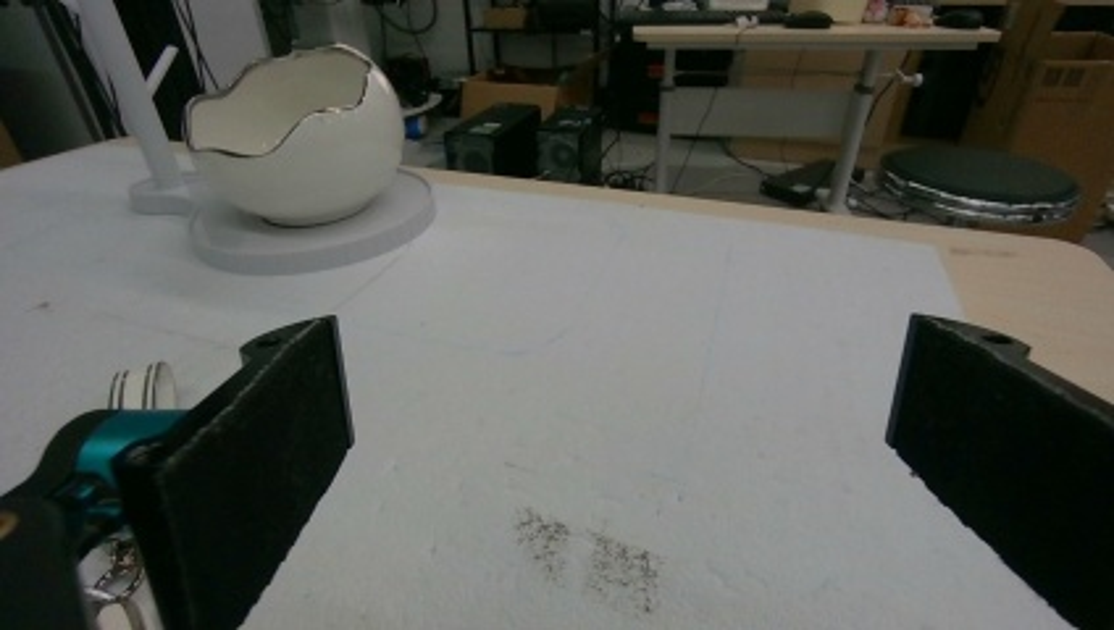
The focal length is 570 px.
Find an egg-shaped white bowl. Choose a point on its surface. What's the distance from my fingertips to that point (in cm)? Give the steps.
Where the fingertips would meet: pixel (602, 347), depth ≈ 11.2 cm
Egg-shaped white bowl: pixel (292, 135), depth ≈ 32.4 cm
Ahead = object depth − fingertip depth = 32.4 − 11.2 = 21.2 cm
Right of the fingertips ≈ -15.9 cm
Down from the fingertips ≈ -10.9 cm
Straight-line distance = √(ahead² + right² + down²) = √(21.2² + (-15.9)² + (-10.9)²) = 28.7 cm
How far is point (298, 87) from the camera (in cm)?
41.0
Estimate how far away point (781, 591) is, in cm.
17.4
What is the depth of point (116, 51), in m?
0.400
